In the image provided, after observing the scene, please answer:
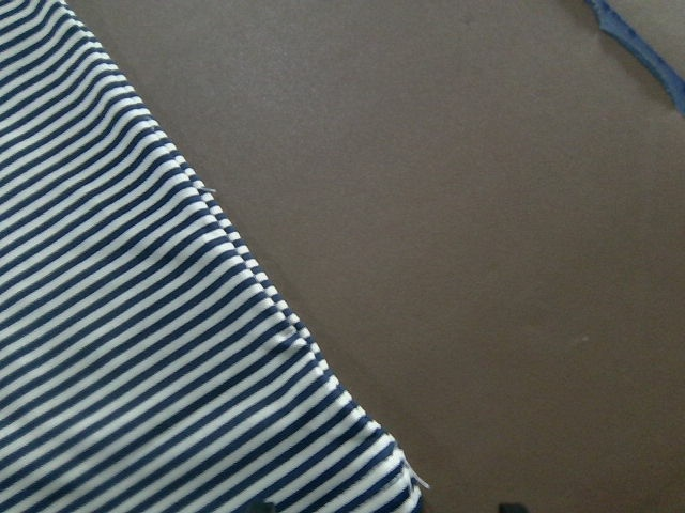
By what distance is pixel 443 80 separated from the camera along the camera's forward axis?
194 millimetres

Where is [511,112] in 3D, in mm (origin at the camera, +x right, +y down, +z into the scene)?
(64, -55, 190)

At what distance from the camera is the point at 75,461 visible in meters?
0.166

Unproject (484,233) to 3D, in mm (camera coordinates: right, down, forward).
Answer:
(51, -8, 181)

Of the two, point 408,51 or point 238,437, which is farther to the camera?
point 408,51

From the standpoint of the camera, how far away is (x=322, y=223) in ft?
0.604

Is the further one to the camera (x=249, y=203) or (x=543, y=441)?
(x=249, y=203)

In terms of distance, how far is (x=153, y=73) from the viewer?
0.656ft

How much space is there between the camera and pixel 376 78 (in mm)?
195

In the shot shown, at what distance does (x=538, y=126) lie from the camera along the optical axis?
188 mm

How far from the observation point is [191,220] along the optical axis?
182mm

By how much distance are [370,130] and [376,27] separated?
0.045 metres

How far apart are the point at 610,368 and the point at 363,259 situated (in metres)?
0.093

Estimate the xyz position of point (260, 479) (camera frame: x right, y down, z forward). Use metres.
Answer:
(-0.027, 0.074, 0.163)

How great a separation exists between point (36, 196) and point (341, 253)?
0.391 ft

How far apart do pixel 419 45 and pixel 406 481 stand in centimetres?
16.2

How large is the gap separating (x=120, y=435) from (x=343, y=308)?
87 millimetres

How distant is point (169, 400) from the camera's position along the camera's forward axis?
0.169m

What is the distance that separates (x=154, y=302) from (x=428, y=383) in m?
0.101

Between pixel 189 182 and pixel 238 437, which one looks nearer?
pixel 238 437

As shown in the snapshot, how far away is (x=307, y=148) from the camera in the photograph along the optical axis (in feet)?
0.625
